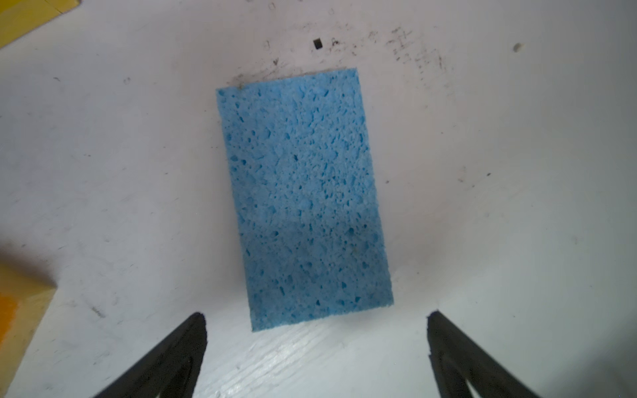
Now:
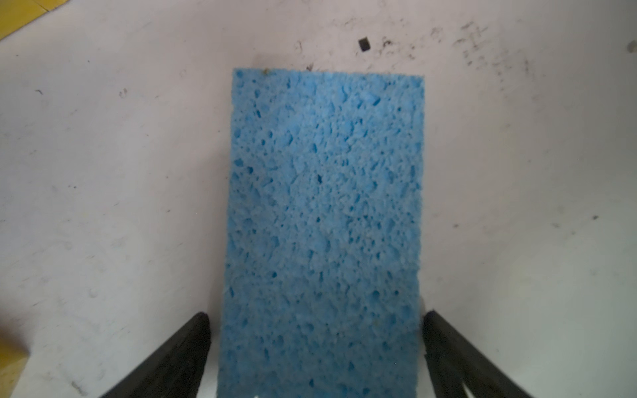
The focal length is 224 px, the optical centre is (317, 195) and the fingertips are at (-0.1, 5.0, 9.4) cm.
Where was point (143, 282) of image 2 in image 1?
[147, 229]
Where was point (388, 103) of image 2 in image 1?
[334, 92]
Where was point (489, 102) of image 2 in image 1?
[412, 88]
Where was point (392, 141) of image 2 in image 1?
[342, 119]
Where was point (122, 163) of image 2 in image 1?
[127, 136]
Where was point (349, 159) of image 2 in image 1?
[314, 139]
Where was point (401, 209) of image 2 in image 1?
[358, 167]
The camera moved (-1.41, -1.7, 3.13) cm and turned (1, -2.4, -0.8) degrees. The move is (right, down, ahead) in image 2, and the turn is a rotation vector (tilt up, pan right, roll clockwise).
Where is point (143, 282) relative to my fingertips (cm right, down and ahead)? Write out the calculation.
In image 1: (147, 229)
Lens distortion: small
Without the rotation = (147, 229) rotated by (-1, 2.4, 0.8) degrees = (160, 230)
Shift in y = 230 - 282 = -52 px
Pixels from centre = 230 - 195 = 35 px
Depth = (focal length × move down - pixels from centre × move ahead) / shift = (224 × (-1.7) - 35 × 3.13) / (-52) = (-380.8 - 109.55) / (-52) = -490.35 / (-52) = 9.4 cm
Right of the camera ≈ -7.4 cm
Down from the camera ≈ 3.4 cm
Offset = (right, down, depth) - fingertips = (-7.4, 3.4, 9.4) - (-0.1, 5.0, 9.4) = (-7.3, -1.6, 0.0) cm
Would closing now pinch that exact spot? no
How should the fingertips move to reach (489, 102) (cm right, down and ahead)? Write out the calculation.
In image 1: (412, 88)
Lens distortion: small
Without the rotation = (412, 88) rotated by (-1, 2.4, 0.8) degrees = (424, 92)
Shift in x = 424 - 489 = -65 px
Pixels from centre = 424 - 317 = 107 px
Depth = (focal length × move right - pixels from centre × move ahead) / shift = (224 × (-1.41) - 107 × 3.13) / (-65) = (-315.84 - 334.91) / (-65) = -650.75 / (-65) = 10.0 cm
Right of the camera ≈ 7.7 cm
Down from the camera ≈ -3.9 cm
Offset = (right, down, depth) - fingertips = (7.7, -3.9, 10.0) - (-0.1, 5.0, 9.4) = (7.8, -8.9, 0.6) cm
Would closing now pinch that exact spot? no
